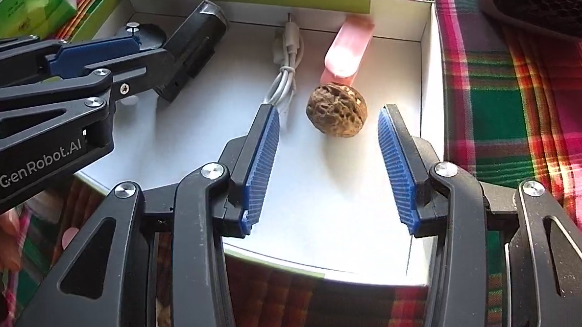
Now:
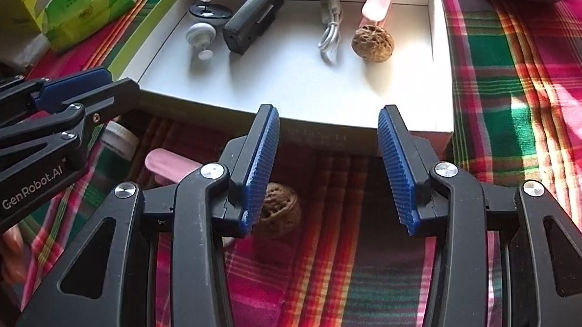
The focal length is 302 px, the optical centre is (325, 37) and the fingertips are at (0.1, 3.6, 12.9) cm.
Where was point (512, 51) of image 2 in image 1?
[526, 115]
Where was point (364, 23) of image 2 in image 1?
[326, 80]
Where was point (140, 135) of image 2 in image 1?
[65, 197]
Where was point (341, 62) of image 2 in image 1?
[293, 129]
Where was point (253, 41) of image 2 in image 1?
[184, 85]
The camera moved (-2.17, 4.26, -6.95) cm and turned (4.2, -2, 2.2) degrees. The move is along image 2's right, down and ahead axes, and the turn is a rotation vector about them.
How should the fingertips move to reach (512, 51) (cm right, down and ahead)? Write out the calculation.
Match in image 1: (526, 115)
Lens distortion: too large to triangulate
Depth by eye ≈ 21.3 cm
Right of the camera ≈ 15.3 cm
Down from the camera ≈ 1.1 cm
Offset = (right, down, depth) − fingertips = (15.3, 1.1, 21.3) − (0.1, 3.6, 12.9) = (15.2, -2.5, 8.4) cm
Between the fingers? no
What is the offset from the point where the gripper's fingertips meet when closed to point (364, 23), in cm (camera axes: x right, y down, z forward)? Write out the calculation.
Match in image 1: (326, 80)
Lens distortion: small
With the camera's turn undone = (326, 80) rotated by (-4.2, 2, -2.2) degrees = (339, 103)
Shift in y = 103 − 23 = 80 px
Pixels from centre = 103 − 37 = 66 px
Depth = (focal length × move down − pixels from centre × move ahead) / shift = (302 × 4.26 − 66 × (-6.95)) / 80 = (1286.52 − (-458.7)) / 80 = 1745.22 / 80 = 21.8 cm
Right of the camera = (x − centre x) × depth / focal length = (364 − 325) × 21.8 / 302 = 2.8 cm
Down from the camera = (y − centre y) × depth / focal length = (23 − 37) × 21.8 / 302 = -1.0 cm
Offset = (right, down, depth) − fingertips = (2.8, -1.0, 21.8) − (0.1, 3.6, 12.9) = (2.7, -4.6, 8.9) cm
Between the fingers? no
